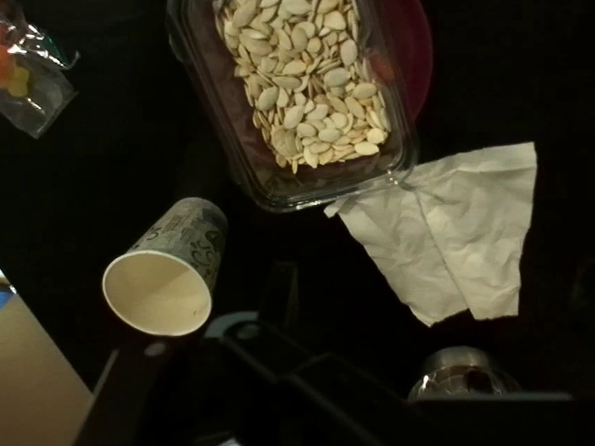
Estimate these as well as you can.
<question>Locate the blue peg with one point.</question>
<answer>I don't see the blue peg anywhere in the frame.</answer>
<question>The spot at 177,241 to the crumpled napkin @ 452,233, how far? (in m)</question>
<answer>About 0.251 m.</answer>
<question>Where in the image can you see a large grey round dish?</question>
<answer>I can't tell, because I don't see any large grey round dish.</answer>
